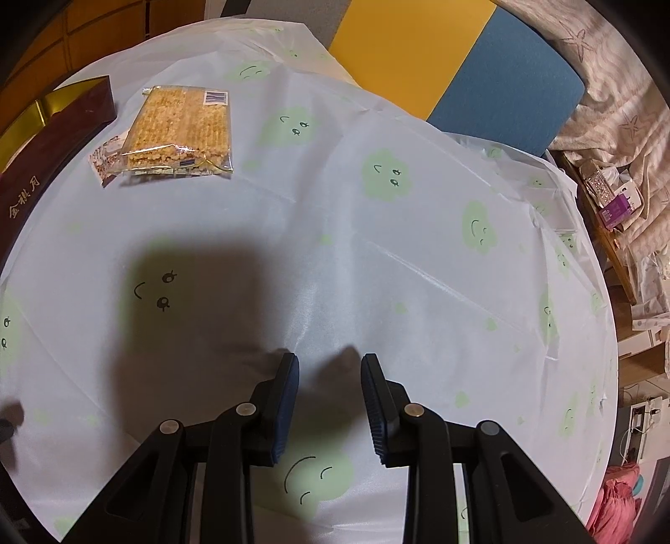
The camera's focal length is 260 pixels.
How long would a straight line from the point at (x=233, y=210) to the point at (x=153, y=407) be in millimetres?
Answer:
120 millimeters.
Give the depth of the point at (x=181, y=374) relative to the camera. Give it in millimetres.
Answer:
106 millimeters.
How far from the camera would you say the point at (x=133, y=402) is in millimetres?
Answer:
92 millimeters.
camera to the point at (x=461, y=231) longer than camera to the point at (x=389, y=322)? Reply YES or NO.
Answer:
YES.
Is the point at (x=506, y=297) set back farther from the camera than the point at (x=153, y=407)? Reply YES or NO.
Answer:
YES.
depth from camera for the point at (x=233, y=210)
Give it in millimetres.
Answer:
144 millimeters.
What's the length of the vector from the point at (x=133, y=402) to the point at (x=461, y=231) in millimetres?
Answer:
257 millimeters.
